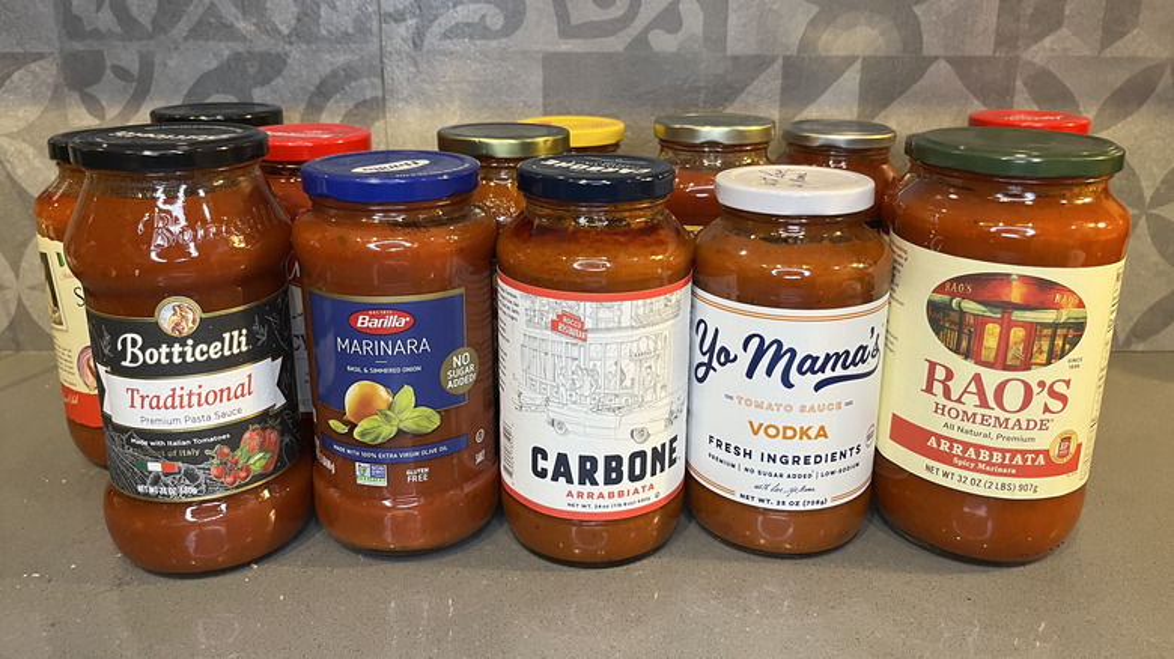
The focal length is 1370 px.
1. What's the length of the vector from the glass jar of pasta sauce @ 188,343 to the gold jar lid @ 503,140? Answer in mm. No need to be exact.
170 millimetres
2. What's the length of the vector from the red jar lid @ 1031,119 to the green jar lid @ 1016,152? Answer in mm. No need to be exact.
192 millimetres
3. What's the length of the vector from the white jar lid @ 795,190 to pixel 425,109? Answer in mm. No need to be exact.
294 millimetres
